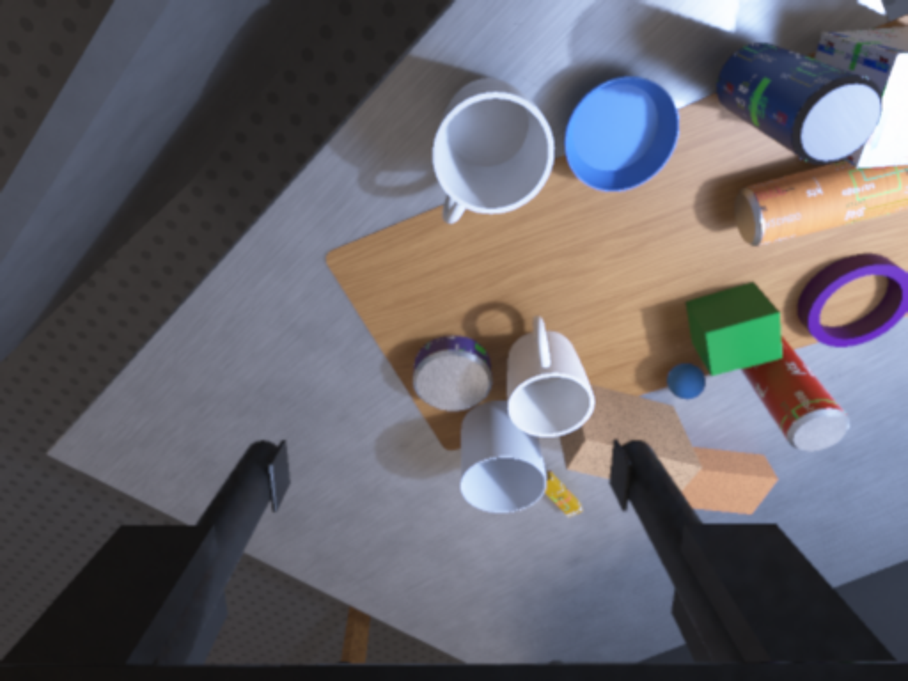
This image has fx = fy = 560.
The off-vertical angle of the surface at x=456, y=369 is 90°.
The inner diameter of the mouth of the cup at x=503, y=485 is 9.1 centimeters.
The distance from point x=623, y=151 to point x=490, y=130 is 11.7 centimeters.
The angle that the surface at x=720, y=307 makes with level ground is 90°.
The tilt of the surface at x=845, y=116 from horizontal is 0°.
